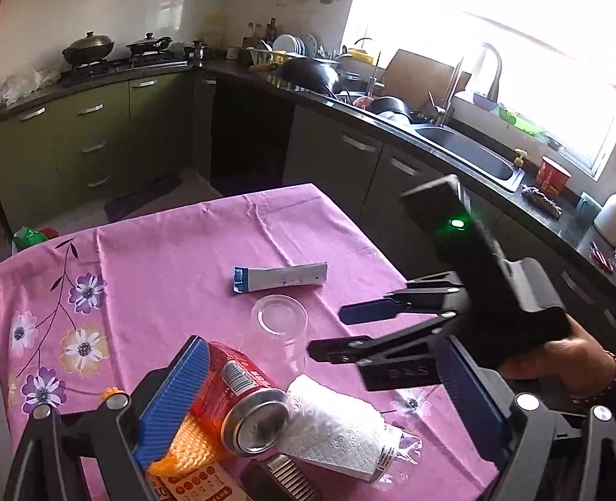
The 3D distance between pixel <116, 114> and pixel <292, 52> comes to 101.1 centimeters.
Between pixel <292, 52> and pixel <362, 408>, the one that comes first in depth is pixel <362, 408>.
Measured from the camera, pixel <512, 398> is 6.8 centimeters away.
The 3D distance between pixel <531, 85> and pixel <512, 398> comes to 137.6 centimeters.
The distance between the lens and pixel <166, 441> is 7.3 centimeters.
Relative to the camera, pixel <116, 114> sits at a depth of 126.8 centimeters.
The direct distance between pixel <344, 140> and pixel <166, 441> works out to 96.7 centimeters.
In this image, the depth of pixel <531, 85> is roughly 85.0 centimeters.
